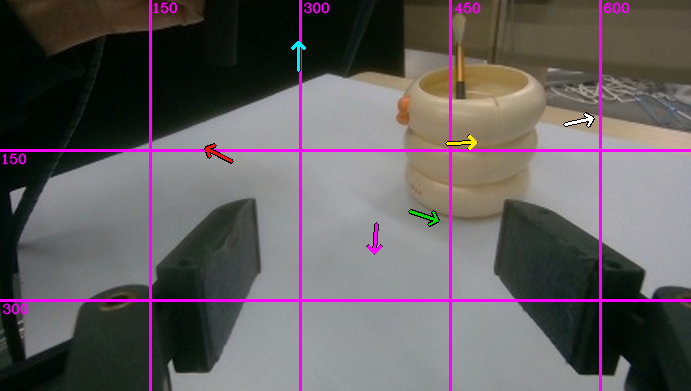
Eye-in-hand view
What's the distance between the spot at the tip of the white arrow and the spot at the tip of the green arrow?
Approx. 299 millimetres.

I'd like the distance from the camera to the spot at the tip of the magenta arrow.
Approx. 269 millimetres.

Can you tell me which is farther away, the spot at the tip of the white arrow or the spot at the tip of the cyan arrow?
The spot at the tip of the cyan arrow.

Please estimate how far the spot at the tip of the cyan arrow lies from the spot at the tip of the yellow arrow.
Approx. 644 millimetres.

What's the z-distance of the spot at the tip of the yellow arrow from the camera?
Approx. 243 millimetres.

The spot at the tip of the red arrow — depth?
Approx. 446 millimetres.

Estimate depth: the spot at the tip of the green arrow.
Approx. 290 millimetres.

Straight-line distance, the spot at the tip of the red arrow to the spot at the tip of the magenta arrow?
Approx. 284 millimetres.

